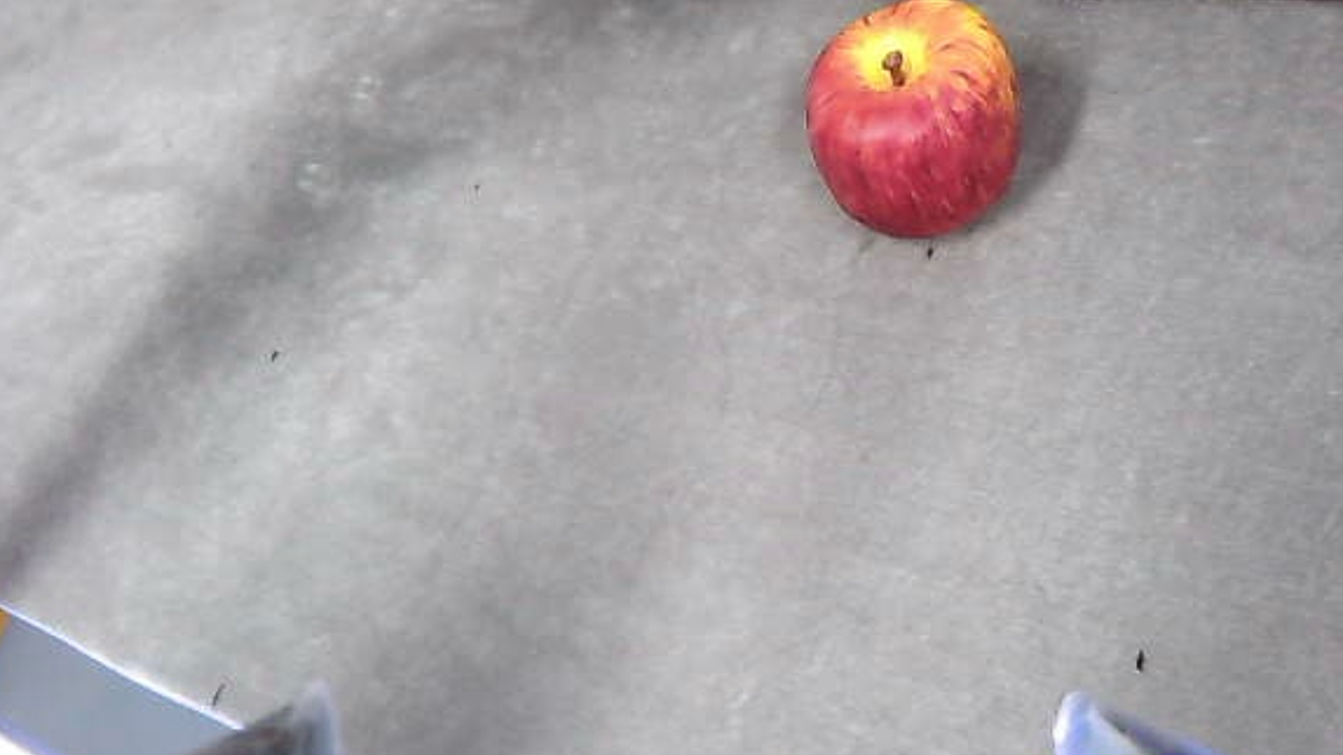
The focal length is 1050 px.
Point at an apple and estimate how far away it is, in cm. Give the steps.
Position in the image: (912, 94)
Edges: (807, 117), (1018, 117)
Apparent span = 1018 - 807 = 211 px
True span ~ 6.9 cm
Distance from the camera = focal length * true span / apparent span = 1050 * 6.9 / 211 = 34.3 cm
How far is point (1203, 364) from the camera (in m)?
0.338
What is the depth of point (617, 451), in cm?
40.5
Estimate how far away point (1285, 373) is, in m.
0.328
